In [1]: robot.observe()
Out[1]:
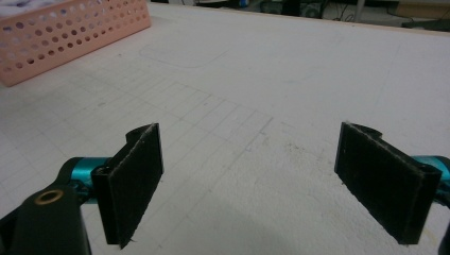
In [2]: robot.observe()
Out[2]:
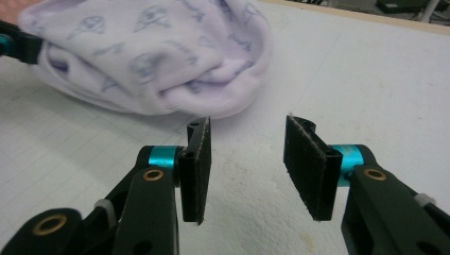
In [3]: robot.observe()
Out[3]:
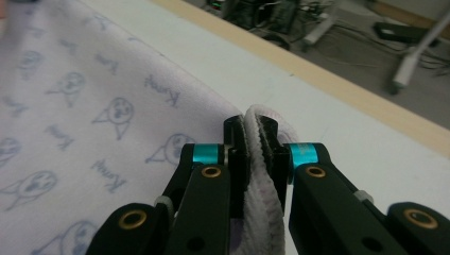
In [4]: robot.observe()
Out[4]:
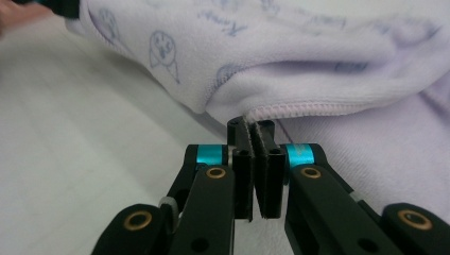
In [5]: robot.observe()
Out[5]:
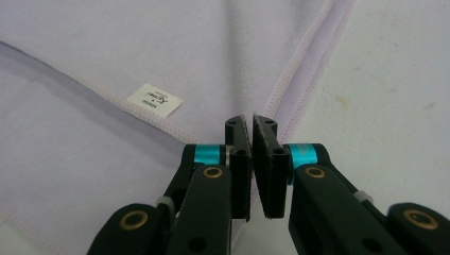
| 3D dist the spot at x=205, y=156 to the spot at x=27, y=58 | 190 millimeters. |
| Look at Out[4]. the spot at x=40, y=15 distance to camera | 298 millimeters. |
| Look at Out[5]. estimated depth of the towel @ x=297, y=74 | 163 millimeters. |
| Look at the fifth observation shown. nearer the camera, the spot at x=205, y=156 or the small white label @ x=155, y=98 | The spot at x=205, y=156. |
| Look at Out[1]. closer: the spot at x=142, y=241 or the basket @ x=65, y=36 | The spot at x=142, y=241. |
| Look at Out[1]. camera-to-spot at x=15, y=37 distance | 315 millimeters. |
